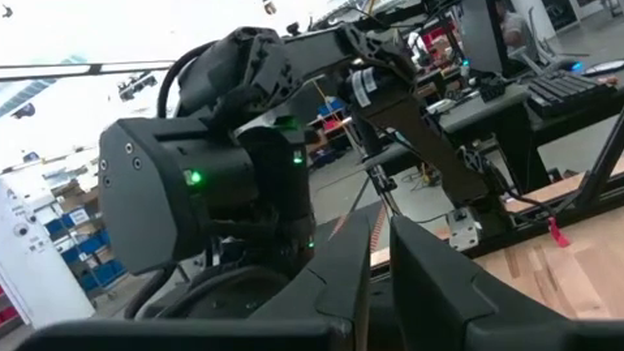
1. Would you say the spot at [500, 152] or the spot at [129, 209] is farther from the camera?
the spot at [500, 152]
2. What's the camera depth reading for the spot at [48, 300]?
514.2 centimetres
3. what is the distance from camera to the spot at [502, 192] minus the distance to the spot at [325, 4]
-403.3 centimetres
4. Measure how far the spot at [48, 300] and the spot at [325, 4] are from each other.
467.3 centimetres
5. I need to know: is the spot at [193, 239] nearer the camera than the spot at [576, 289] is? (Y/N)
Y
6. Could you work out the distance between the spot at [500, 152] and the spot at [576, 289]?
56.9 centimetres
